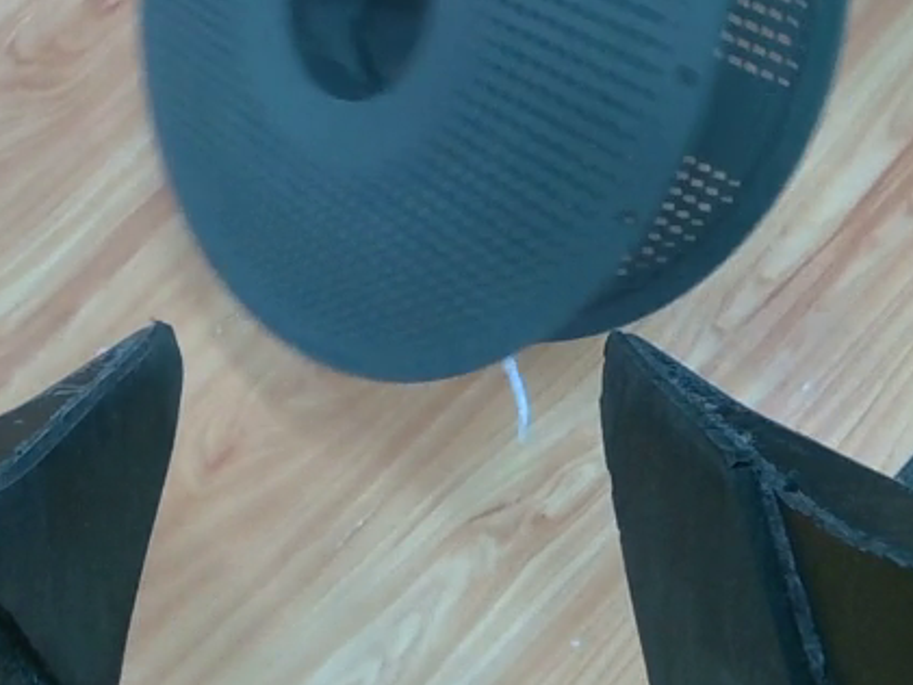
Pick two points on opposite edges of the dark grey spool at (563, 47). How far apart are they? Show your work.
True span ~ 20.2 cm
Endpoints: (146, 47), (838, 47)
Span in the image = 838 - 146 = 692 px
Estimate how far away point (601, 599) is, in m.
0.315
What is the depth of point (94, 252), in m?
0.380
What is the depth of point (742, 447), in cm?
9.9
